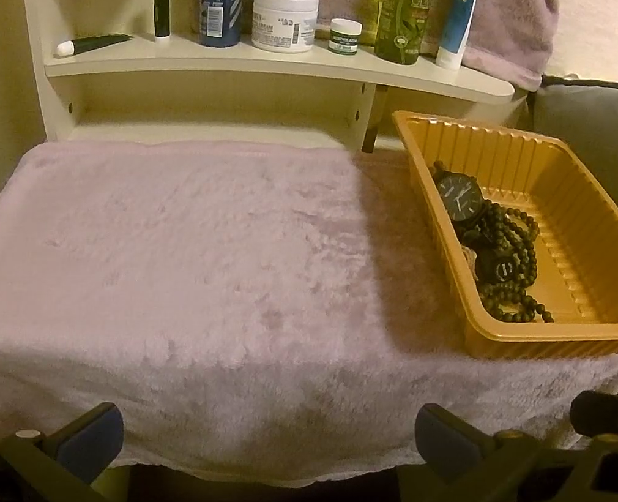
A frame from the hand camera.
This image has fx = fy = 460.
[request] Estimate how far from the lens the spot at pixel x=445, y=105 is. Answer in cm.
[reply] 51.0
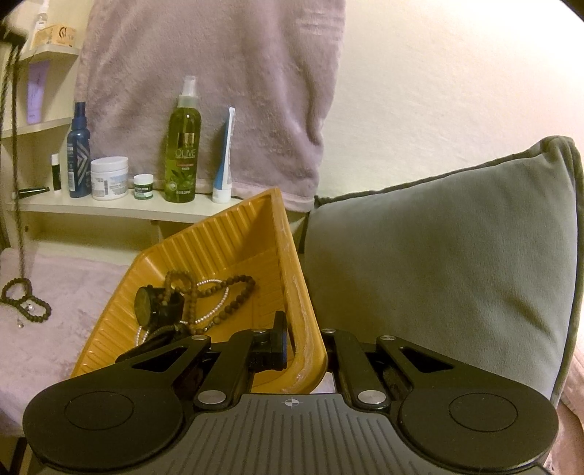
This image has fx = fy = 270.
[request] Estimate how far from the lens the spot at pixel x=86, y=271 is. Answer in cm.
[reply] 31.3
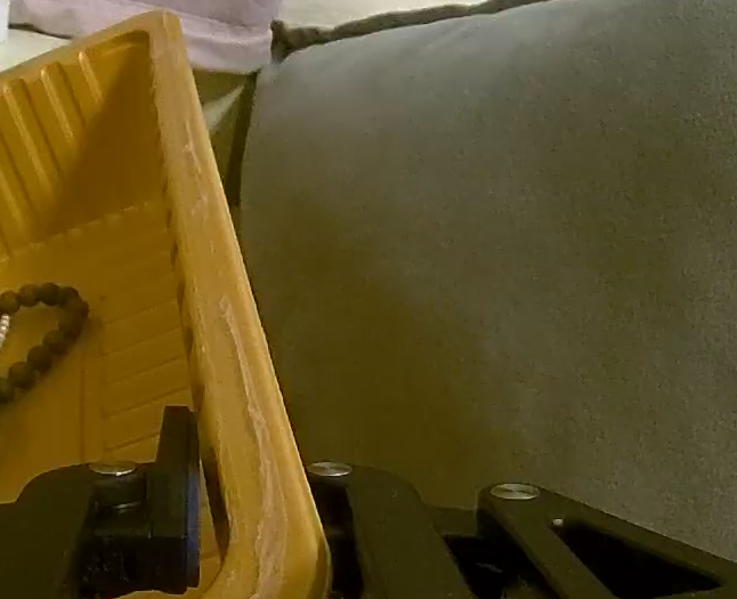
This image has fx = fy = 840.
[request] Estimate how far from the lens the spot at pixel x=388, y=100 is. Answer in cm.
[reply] 29.8
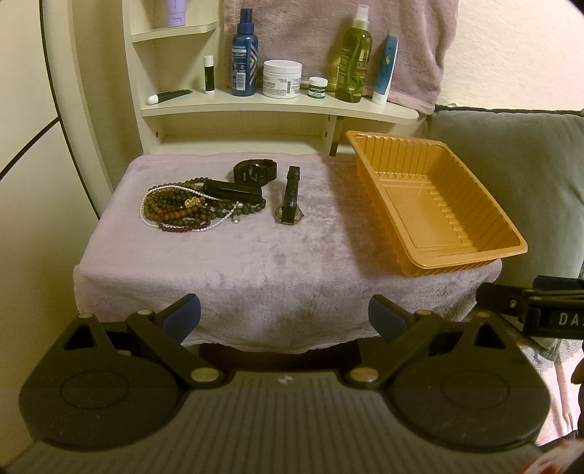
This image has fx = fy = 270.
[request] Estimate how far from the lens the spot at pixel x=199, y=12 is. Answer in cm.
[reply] 31.8
